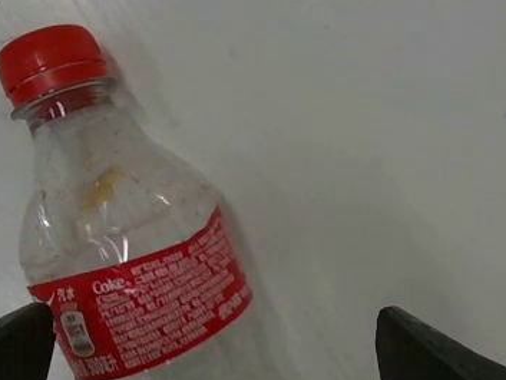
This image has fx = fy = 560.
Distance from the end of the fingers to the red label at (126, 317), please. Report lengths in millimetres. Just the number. 22
